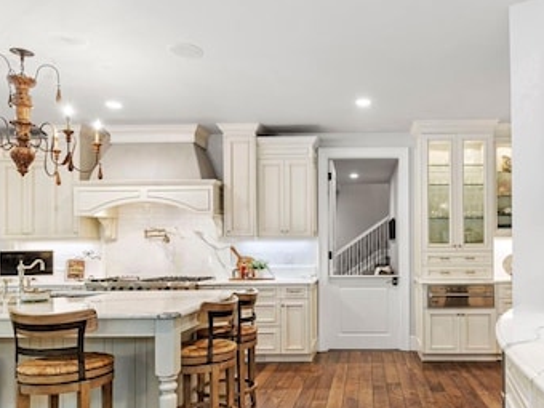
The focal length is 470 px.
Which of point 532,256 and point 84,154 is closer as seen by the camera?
point 532,256

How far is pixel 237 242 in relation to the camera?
5968 millimetres

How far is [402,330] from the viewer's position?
216 inches

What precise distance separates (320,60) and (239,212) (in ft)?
7.64

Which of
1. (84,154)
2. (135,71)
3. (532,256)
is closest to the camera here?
(532,256)

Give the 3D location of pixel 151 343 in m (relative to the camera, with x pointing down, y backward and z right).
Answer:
(0.90, -3.15, -0.75)

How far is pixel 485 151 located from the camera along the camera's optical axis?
5.08m

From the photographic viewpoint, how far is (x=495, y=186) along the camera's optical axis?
16.5ft

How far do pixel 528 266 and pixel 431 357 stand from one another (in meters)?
2.89

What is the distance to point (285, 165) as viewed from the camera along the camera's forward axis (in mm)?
5551

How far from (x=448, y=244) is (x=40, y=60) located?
161 inches

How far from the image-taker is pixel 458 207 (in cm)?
508

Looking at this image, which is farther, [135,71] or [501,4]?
[135,71]

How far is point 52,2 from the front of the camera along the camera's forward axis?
309cm

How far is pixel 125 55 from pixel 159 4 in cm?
88

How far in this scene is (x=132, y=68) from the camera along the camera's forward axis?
4.05 m

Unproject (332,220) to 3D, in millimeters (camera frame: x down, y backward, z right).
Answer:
(205, -5790, 756)

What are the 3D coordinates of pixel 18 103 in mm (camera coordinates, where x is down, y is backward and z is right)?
(-594, -3282, -1505)

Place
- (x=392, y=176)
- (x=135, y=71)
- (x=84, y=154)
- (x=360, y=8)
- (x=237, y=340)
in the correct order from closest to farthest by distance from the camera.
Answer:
(x=360, y=8)
(x=237, y=340)
(x=135, y=71)
(x=84, y=154)
(x=392, y=176)

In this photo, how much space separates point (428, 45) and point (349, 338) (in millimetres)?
3583

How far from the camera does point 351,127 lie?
561cm

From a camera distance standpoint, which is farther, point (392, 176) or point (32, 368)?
point (392, 176)

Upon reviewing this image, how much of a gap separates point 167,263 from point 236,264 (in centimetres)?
86
